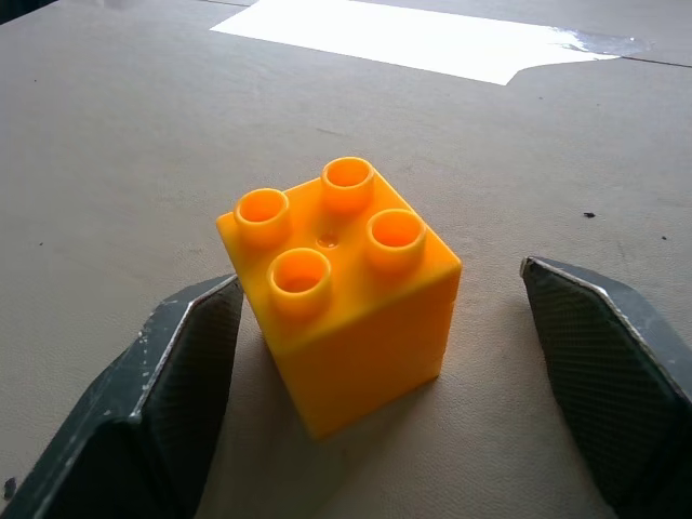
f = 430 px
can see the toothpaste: no
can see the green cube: no
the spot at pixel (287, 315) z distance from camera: 6.7 centimetres
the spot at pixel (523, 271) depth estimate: 10.6 centimetres
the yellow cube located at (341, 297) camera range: 7.0 centimetres
